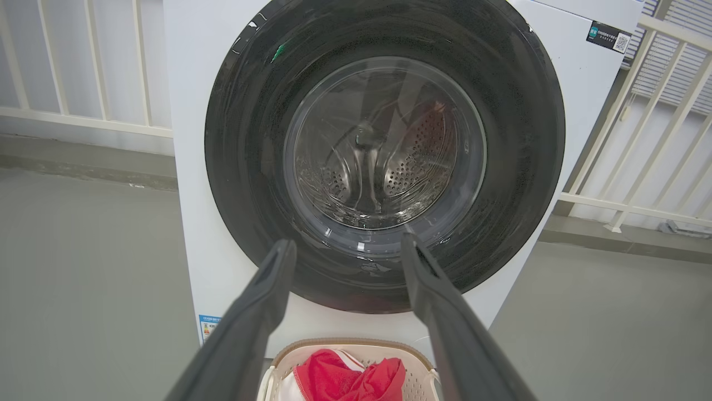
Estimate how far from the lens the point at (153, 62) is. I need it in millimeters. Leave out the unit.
903
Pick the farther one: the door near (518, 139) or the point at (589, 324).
point at (589, 324)
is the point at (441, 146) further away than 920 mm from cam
no
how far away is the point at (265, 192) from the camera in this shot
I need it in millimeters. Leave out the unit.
371
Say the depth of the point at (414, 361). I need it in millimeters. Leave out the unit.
470
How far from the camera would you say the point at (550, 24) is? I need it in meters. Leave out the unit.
0.317
